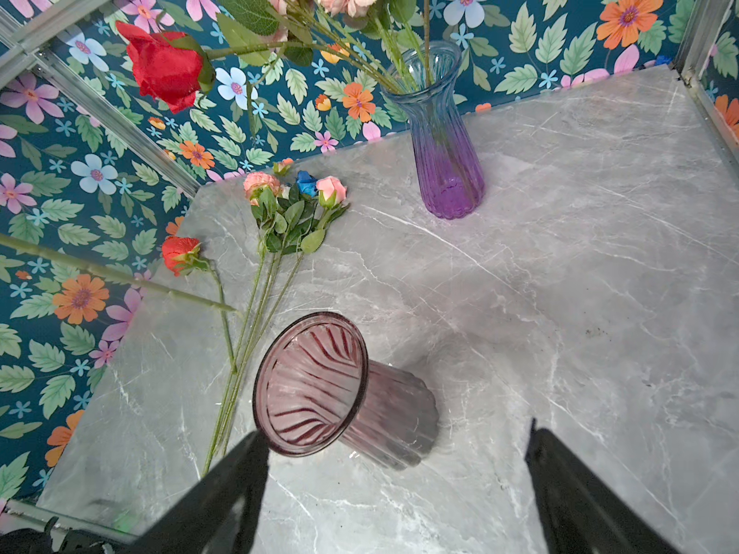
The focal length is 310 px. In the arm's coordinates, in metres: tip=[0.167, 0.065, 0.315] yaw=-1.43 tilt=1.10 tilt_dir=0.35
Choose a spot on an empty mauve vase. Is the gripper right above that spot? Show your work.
Empty mauve vase: pixel (317, 384)
Spot straight below the gripper: (501, 474)
Gap right in the picture ≈ -0.126 m
Gap up in the picture ≈ 0.060 m
Picture right, in the arm's axes = (cos(yaw), sin(yaw)) = (cos(-1.43), sin(-1.43)) = (0.140, -0.990)
Picture up, in the arm's axes = (-sin(yaw), cos(yaw)) = (0.990, 0.140)
Move = gap right × picture right + gap up × picture up = -0.126 × (0.140, -0.990) + 0.060 × (0.990, 0.140) = (0.042, 0.133) m
New position = tip + move = (0.167, 0.065) + (0.042, 0.133) = (0.209, 0.198) m
Length of the move = √(0.042² + 0.133²) = 0.139 m
Lined up (within 0.02 m)? 0.139 ≥ 0.02, so no
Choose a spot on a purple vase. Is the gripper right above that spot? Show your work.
Purple vase: pixel (449, 153)
Spot straight below the gripper: (501, 474)
Gap right in the picture ≈ 0.009 m (measured in the arm's xy plane; from this camera angle, the point appears left of the landing spot)
Gap up in the picture ≈ 0.351 m
Picture right, in the arm's axes = (cos(yaw), sin(yaw)) = (cos(-1.43), sin(-1.43)) = (0.140, -0.990)
Picture up, in the arm's axes = (-sin(yaw), cos(yaw)) = (0.990, 0.140)
Move = gap right × picture right + gap up × picture up = 0.009 × (0.140, -0.990) + 0.351 × (0.990, 0.140) = (0.349, 0.040) m
New position = tip + move = (0.167, 0.065) + (0.349, 0.040) = (0.516, 0.105) m
Length of the move = √(0.349² + 0.040²) = 0.351 m
Lined up (within 0.02 m)? 0.351 ≥ 0.02, so no
